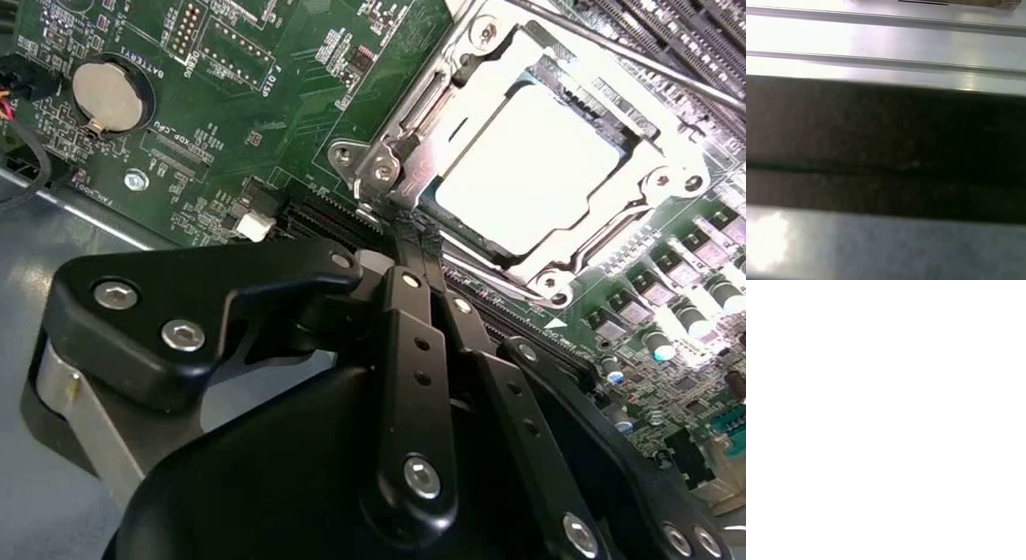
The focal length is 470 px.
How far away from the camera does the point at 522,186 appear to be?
0.141 meters

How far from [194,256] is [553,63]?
104 millimetres

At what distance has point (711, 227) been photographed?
0.152 metres

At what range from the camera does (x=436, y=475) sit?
65 mm

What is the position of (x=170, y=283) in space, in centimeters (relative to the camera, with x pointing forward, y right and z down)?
(8.1, -3.5, 0.1)

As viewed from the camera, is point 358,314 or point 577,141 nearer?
point 358,314

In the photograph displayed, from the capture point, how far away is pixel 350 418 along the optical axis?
0.252 ft

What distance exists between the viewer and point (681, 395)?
0.199 metres

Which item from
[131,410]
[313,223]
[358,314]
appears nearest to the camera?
[131,410]

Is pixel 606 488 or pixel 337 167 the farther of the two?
pixel 337 167

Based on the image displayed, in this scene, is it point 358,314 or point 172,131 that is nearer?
point 358,314

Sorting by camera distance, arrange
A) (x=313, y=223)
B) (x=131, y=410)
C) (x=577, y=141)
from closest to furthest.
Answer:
1. (x=131, y=410)
2. (x=577, y=141)
3. (x=313, y=223)

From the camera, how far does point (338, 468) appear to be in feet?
0.221

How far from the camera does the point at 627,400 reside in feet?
0.657

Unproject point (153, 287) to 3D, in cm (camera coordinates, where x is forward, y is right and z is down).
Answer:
(7.8, -3.7, 0.1)

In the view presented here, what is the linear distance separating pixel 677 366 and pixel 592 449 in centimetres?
12.4

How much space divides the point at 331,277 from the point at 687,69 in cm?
11.1

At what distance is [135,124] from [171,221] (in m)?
0.036

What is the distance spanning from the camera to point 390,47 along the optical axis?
0.128 metres

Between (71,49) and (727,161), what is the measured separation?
196 mm

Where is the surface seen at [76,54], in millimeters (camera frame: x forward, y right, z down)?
(133, -86, -65)

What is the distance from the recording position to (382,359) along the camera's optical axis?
86 millimetres

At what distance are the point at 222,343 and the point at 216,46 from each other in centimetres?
9.6
